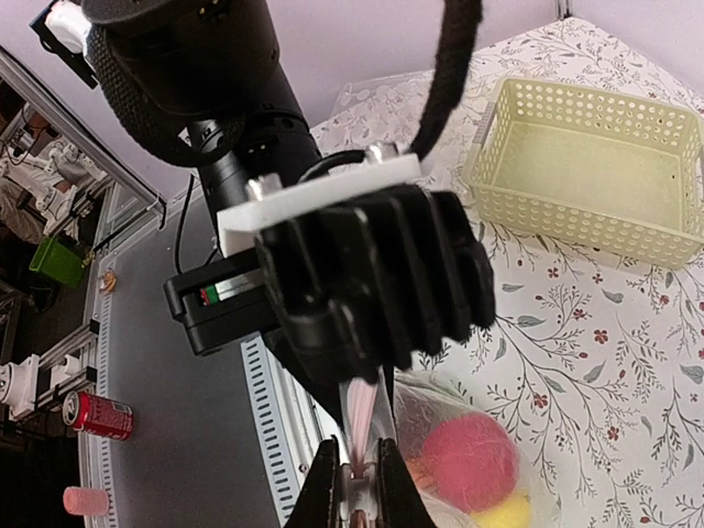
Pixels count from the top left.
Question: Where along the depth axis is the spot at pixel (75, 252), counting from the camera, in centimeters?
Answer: 238.8 centimeters

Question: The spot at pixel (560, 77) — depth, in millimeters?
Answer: 528 millimeters

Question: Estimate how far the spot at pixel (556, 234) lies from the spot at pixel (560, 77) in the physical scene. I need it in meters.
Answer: 0.335 meters

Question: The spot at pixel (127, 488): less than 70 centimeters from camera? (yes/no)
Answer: yes

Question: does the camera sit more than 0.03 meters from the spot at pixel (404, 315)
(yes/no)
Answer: yes

